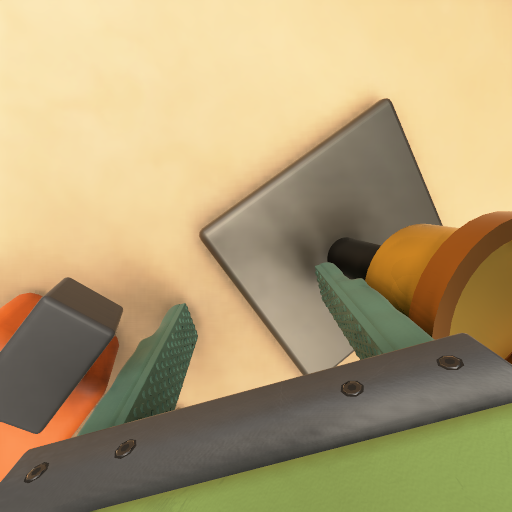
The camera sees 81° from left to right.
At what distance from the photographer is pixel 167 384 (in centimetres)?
12.6

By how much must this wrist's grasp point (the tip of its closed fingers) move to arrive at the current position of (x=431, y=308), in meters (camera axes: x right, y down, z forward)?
(0.056, -0.012, -0.089)

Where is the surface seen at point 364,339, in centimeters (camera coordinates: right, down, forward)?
(3.7, 2.9, 10.3)

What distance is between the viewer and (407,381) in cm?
6.1

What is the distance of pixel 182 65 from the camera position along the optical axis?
165mm

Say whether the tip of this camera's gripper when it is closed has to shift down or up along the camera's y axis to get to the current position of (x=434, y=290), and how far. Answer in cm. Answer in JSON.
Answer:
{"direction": "up", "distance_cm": 1.7}

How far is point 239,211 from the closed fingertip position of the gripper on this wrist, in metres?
0.06

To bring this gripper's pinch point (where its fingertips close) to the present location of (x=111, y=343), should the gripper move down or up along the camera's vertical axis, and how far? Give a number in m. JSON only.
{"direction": "down", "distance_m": 0.021}

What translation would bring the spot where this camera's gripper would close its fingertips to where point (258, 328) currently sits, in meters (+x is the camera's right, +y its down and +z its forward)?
(0.002, 0.023, 0.028)

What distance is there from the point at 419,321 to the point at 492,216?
0.139ft

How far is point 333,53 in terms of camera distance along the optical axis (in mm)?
187

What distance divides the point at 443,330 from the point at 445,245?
2.7cm

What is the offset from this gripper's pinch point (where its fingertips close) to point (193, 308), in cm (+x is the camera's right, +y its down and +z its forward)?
(-4.0, 0.6, 1.1)

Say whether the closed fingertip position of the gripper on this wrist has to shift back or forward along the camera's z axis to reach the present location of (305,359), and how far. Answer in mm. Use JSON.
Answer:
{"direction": "forward", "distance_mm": 26}

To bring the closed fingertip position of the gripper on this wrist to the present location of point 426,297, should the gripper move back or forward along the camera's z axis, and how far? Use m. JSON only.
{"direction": "back", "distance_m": 0.087}

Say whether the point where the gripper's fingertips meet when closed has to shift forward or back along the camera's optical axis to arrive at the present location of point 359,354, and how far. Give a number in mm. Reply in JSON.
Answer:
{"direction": "back", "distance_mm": 65}

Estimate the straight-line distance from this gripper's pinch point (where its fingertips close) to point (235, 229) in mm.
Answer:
46

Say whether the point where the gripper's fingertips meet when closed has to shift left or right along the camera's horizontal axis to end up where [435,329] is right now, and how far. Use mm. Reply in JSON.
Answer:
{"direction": "right", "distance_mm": 56}

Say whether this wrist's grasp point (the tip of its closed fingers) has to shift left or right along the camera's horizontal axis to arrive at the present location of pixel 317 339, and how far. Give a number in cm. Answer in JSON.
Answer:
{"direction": "right", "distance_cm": 4.3}
